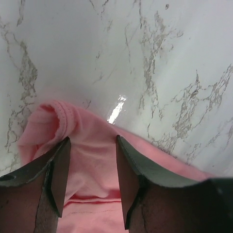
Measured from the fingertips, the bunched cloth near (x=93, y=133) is 0.3 inches away.
